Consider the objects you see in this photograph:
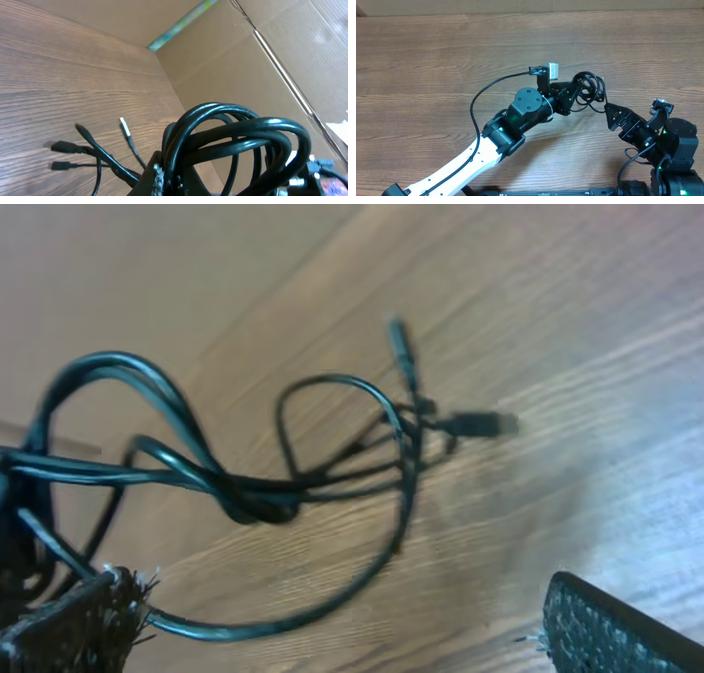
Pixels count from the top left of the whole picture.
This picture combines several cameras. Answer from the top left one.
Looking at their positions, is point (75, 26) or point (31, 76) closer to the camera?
point (31, 76)

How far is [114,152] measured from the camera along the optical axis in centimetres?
42.2

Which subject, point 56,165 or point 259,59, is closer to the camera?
point 56,165

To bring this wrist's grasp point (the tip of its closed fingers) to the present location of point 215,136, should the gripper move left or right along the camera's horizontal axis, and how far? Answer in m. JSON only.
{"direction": "right", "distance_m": 0.020}

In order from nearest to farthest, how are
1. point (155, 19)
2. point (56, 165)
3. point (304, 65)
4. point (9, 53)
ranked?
point (56, 165)
point (9, 53)
point (304, 65)
point (155, 19)

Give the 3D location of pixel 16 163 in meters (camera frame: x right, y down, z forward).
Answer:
(-0.246, 0.101, 0.272)

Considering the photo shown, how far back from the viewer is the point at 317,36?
60.8cm

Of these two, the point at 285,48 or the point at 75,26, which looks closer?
the point at 75,26

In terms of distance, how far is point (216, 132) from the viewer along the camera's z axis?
8.1cm

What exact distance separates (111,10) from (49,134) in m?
0.439

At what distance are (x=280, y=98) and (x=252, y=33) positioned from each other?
278 millimetres

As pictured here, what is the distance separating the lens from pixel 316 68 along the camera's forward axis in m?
0.611

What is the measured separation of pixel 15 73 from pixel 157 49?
664 mm

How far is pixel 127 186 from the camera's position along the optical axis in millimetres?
404

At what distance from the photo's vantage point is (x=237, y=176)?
2.445 ft

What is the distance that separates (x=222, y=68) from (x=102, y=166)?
602 mm

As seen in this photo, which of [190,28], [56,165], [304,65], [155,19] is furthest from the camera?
[190,28]

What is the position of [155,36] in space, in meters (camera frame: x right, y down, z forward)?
(-0.088, -0.291, 0.829)

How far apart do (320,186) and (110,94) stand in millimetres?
483

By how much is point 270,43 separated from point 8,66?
2.561 feet

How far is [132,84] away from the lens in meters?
0.624

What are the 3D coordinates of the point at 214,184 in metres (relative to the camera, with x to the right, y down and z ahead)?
(0.163, 0.350, 0.717)

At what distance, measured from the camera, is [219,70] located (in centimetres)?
77.5

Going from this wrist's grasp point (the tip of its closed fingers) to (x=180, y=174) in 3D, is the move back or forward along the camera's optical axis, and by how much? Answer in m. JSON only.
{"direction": "back", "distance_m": 0.019}

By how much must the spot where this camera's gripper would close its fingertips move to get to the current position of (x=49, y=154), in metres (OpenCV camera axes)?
(-0.224, 0.066, 0.218)

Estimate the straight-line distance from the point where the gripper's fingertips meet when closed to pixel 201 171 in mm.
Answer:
651

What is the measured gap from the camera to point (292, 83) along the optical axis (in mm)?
645
